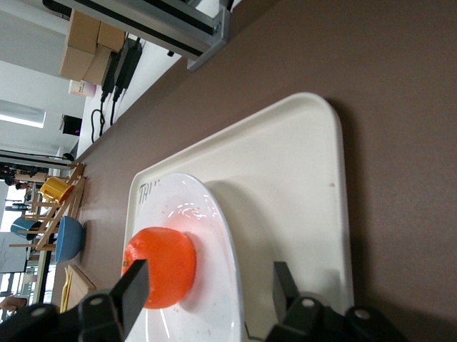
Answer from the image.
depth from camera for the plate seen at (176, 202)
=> About 28.1 cm
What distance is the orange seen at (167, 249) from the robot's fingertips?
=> About 9.2 cm
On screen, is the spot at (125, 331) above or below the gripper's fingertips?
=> Below
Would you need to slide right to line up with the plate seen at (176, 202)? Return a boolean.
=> False
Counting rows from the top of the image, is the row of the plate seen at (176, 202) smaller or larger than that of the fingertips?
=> Smaller
